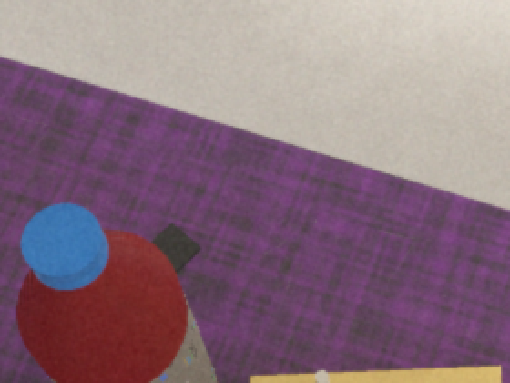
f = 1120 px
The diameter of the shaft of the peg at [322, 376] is 7 mm.
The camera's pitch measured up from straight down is 29°.
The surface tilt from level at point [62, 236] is 0°.
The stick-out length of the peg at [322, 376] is 35 mm.
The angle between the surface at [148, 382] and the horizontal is 90°.
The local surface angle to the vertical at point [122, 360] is 28°.
